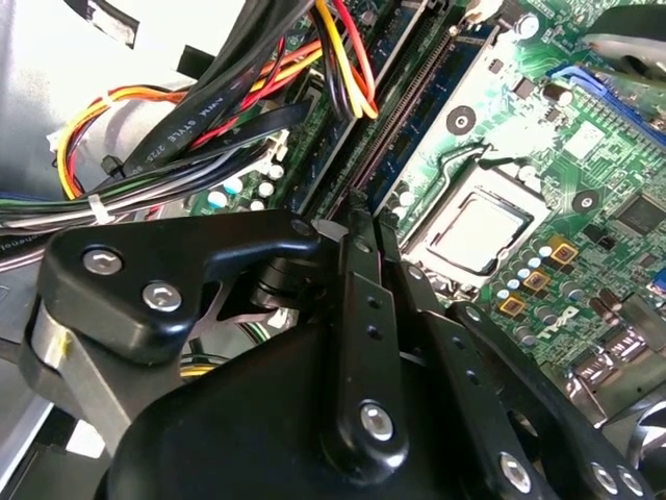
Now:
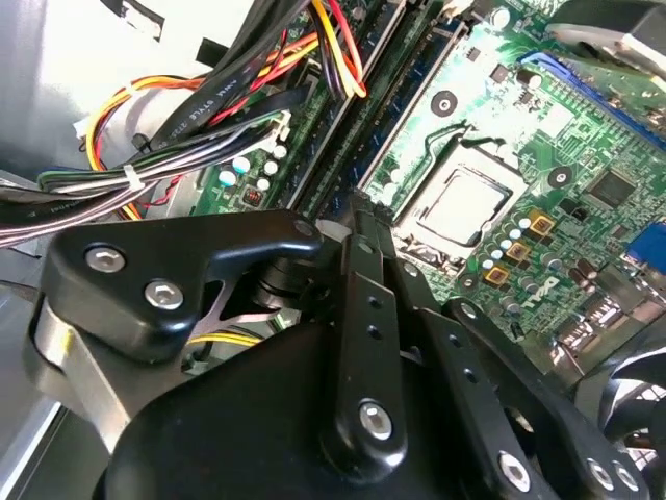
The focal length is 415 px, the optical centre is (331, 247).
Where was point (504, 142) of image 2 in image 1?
[526, 163]
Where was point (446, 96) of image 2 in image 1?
[464, 112]
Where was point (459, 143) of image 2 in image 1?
[476, 164]
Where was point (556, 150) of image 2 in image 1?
[583, 172]
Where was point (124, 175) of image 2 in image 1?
[89, 207]
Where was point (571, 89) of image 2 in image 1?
[604, 106]
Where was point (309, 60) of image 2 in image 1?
[311, 71]
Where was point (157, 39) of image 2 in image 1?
[130, 45]
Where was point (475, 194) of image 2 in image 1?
[491, 219]
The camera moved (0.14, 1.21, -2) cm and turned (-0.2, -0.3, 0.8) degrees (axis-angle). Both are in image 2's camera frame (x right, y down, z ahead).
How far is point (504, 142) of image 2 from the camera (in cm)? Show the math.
In image 1: (526, 163)
Lens distortion: small
With the camera's turn undone = (526, 163) rotated by (0.2, 0.3, -0.8) degrees = (528, 159)
Shift in x = 528 - 504 = 24 px
Pixels from centre = 528 - 331 = 197 px
Depth = (focal length · move right - pixels from centre · move ahead) / shift = (415 · 0.14 - 197 · (-2)) / 24 = (58.1 - (-394)) / 24 = 452.1 / 24 = 18.8 cm
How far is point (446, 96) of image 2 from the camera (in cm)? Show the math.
In image 1: (464, 112)
Lens distortion: small
With the camera's turn undone = (464, 112) rotated by (0.2, 0.3, -0.8) degrees = (465, 108)
Shift in x = 465 - 446 = 19 px
Pixels from centre = 465 - 331 = 134 px
Depth = (focal length · move right - pixels from centre · move ahead) / shift = (415 · 0.14 - 134 · (-2)) / 19 = (58.1 - (-268)) / 19 = 326.1 / 19 = 17.2 cm
